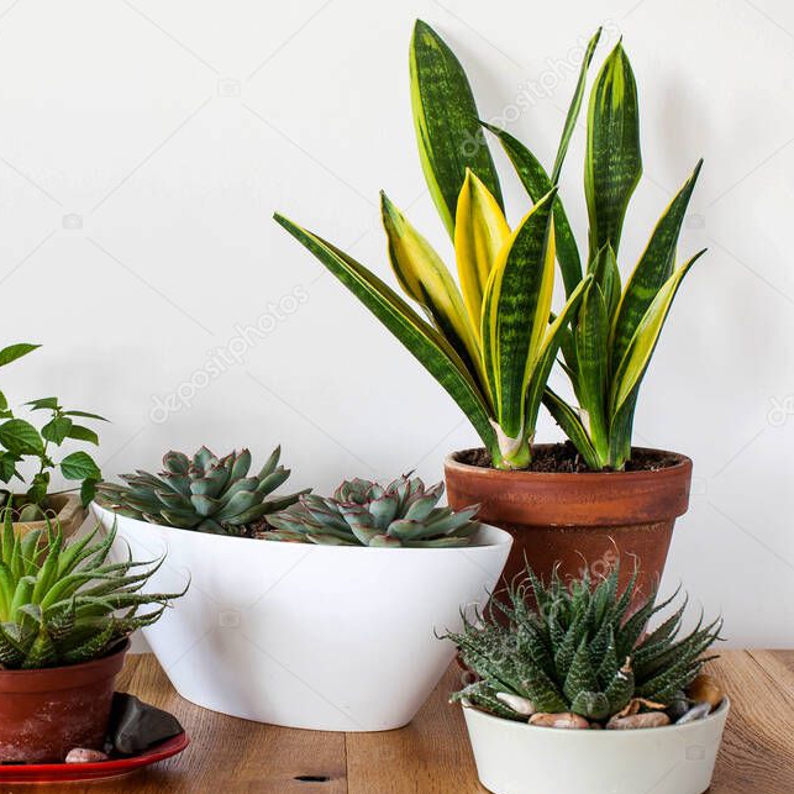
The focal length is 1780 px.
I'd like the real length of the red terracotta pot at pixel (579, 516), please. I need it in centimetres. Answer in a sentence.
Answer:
That's around 14.7 cm.
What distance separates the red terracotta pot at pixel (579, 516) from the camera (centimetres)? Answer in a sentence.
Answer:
The red terracotta pot at pixel (579, 516) sits about 115.0 cm away.
